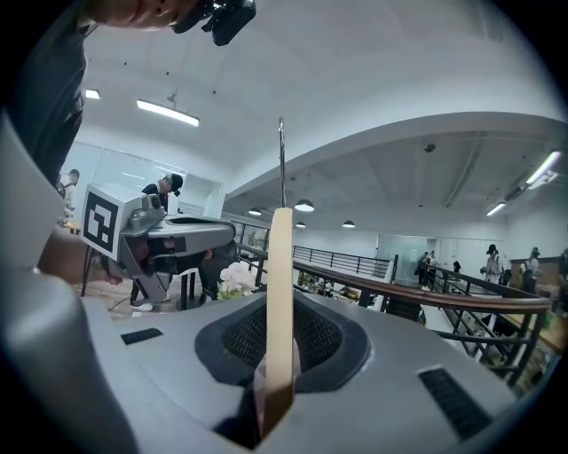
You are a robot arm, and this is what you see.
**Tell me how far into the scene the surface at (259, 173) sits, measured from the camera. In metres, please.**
2.126 metres

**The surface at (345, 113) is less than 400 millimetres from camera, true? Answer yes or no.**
no

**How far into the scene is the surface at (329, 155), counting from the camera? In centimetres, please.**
130.4 centimetres

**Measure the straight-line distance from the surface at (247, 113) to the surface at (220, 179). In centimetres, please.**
172.8 centimetres

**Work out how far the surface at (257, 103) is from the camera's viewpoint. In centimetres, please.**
202.7 centimetres

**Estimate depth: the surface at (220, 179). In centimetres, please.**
320.3 centimetres

